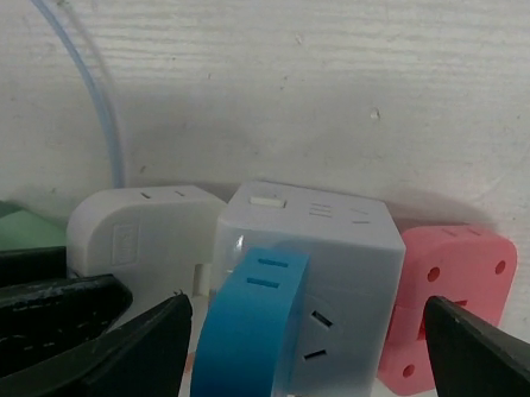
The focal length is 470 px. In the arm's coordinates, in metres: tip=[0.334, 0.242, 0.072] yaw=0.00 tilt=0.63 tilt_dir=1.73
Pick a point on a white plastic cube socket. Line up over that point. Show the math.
White plastic cube socket: at (347, 233)
Where the gripper would land: (307, 308)
Offset right in the picture ≈ 0.012 m
Offset up in the picture ≈ 0.025 m
Picture right, in the arm's axes = (cos(yaw), sin(yaw)) = (cos(0.00), sin(0.00)) = (1.000, 0.000)
Picture up, in the arm's axes = (-sin(yaw), cos(yaw)) = (0.000, 1.000)
Move = offset right · picture right + offset up · picture up = 0.012 · (1.000, 0.000) + 0.025 · (0.000, 1.000) = (0.012, 0.025) m
Target = tip + move = (0.334, 0.242) + (0.012, 0.025) = (0.346, 0.267) m
Distance to move = √(0.012² + 0.025²) = 0.028 m
Lined up before moving (within 0.02 m)? 0.028 ≥ 0.02, so no
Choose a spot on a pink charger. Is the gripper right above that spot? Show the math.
Pink charger: at (461, 263)
Where the gripper would land: (307, 308)
Offset right in the picture ≈ 0.052 m
Offset up in the picture ≈ 0.009 m
Picture right, in the arm's axes = (cos(yaw), sin(yaw)) = (cos(0.00), sin(0.00)) = (1.000, 0.000)
Picture up, in the arm's axes = (-sin(yaw), cos(yaw)) = (0.000, 1.000)
Move = offset right · picture right + offset up · picture up = 0.052 · (1.000, 0.000) + 0.009 · (0.000, 1.000) = (0.052, 0.009) m
Target = tip + move = (0.334, 0.242) + (0.052, 0.009) = (0.386, 0.251) m
Distance to move = √(0.052² + 0.009²) = 0.053 m
Lined up (within 0.02 m)? 0.053 ≥ 0.02, so no
